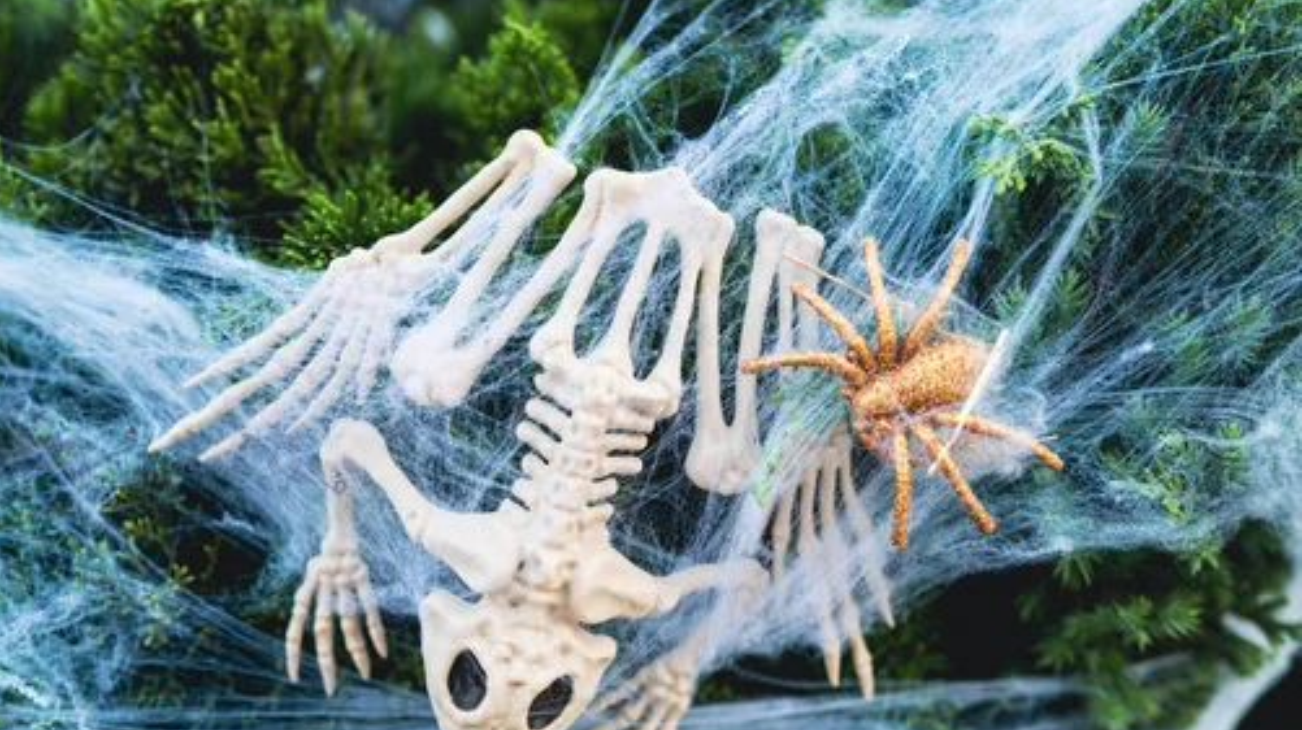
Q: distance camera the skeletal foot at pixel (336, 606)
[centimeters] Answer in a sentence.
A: From the look of it, the skeletal foot at pixel (336, 606) is 55.2 centimetres from the camera.
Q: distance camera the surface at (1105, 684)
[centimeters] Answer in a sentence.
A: From the look of it, the surface at (1105, 684) is 62.9 centimetres from the camera.
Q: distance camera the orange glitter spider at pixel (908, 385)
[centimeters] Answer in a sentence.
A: From the look of it, the orange glitter spider at pixel (908, 385) is 49.1 centimetres from the camera.
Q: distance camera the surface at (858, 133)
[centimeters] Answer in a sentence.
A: From the look of it, the surface at (858, 133) is 56.2 centimetres from the camera.
